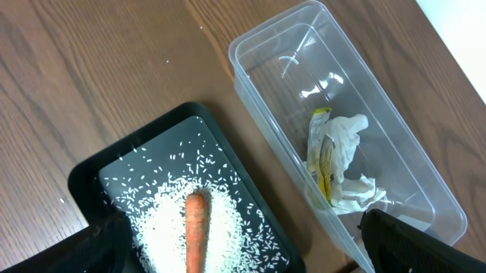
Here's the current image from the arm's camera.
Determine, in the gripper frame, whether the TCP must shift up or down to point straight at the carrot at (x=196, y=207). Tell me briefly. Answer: You'd move down.
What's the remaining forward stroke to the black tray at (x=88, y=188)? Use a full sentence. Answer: The forward offset of the black tray at (x=88, y=188) from the gripper's fingertips along the gripper's axis is 18.3 cm.
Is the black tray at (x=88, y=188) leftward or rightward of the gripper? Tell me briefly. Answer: The black tray at (x=88, y=188) lies to the gripper's left.
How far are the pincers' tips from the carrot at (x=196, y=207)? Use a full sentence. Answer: The separation between the fingertips and the carrot at (x=196, y=207) measures 23.1 cm.
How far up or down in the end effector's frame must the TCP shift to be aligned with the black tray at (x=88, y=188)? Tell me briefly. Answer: Go 12.7 cm down.
